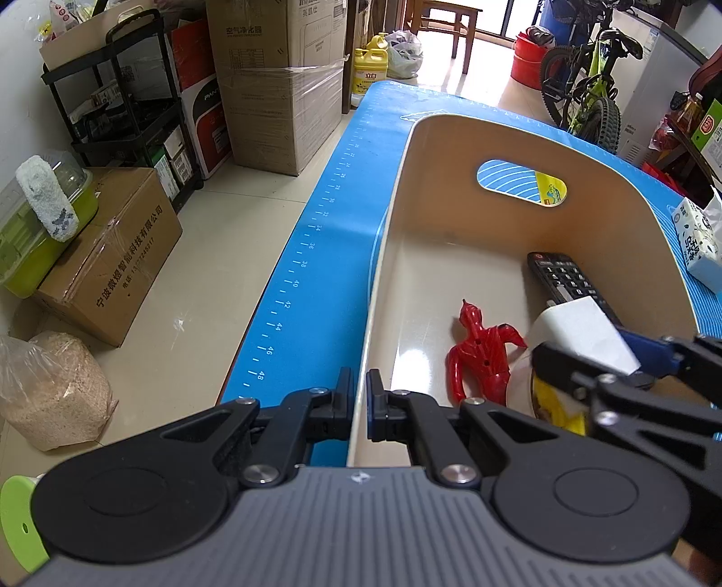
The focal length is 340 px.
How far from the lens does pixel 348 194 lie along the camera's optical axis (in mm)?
327

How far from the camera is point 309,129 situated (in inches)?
37.20

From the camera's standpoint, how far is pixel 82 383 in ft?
1.655

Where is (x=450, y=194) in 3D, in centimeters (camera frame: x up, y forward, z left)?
(8.2, 25.9, -7.1)

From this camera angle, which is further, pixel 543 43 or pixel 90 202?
pixel 543 43

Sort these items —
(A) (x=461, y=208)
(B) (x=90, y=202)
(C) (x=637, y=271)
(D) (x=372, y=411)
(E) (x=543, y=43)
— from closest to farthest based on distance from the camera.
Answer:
(D) (x=372, y=411) → (C) (x=637, y=271) → (A) (x=461, y=208) → (B) (x=90, y=202) → (E) (x=543, y=43)

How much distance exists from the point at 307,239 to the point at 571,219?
0.239 metres

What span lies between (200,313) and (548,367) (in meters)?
0.771

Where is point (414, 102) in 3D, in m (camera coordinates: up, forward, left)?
(0.285, 0.437, -0.078)

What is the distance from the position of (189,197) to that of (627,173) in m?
1.135

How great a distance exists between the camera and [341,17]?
0.784m

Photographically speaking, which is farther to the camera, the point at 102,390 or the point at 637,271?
the point at 102,390

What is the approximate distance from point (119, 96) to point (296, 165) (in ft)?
1.940

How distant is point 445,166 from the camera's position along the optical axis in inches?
9.43

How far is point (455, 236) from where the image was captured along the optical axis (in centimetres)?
28.9

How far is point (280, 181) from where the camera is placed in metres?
1.001

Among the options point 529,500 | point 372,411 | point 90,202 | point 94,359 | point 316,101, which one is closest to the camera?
point 529,500

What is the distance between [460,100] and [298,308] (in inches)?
17.03

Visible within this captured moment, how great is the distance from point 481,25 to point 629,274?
319.2cm

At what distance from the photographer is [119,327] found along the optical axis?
65.3cm

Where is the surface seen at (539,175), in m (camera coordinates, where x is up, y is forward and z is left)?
(0.153, 0.368, -0.225)

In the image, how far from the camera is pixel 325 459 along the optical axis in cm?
18.4

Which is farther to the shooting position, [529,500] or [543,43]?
[543,43]
